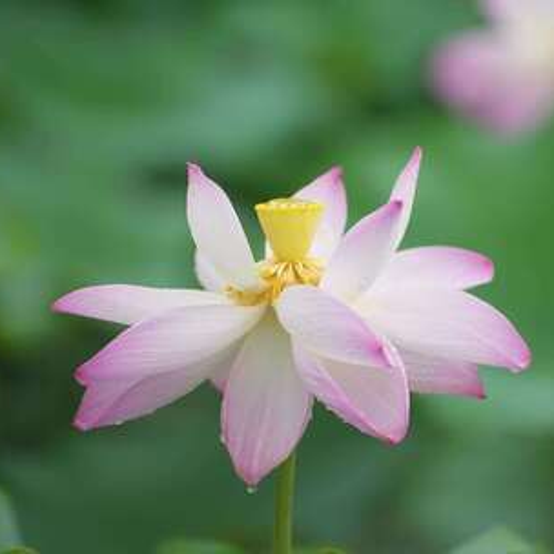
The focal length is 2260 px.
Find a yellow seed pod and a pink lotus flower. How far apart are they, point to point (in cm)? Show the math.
Yellow seed pod: pixel (290, 226), depth ≈ 101.8 cm
Pink lotus flower: pixel (297, 321), depth ≈ 96.3 cm
Offset across the image ≈ 4.2 cm
Depth offset = 101.8 - 96.3 = 5.5 cm
Distance = √(offset across the image² + depth offset²) = √(4.2² + 5.5²) = 6.9 cm
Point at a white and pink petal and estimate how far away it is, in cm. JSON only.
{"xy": [170, 341], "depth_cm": 96.3}
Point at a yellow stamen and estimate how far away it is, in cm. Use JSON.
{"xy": [277, 281], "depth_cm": 100.8}
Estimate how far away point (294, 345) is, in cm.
97.3
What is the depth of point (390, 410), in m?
0.96
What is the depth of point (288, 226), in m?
1.02
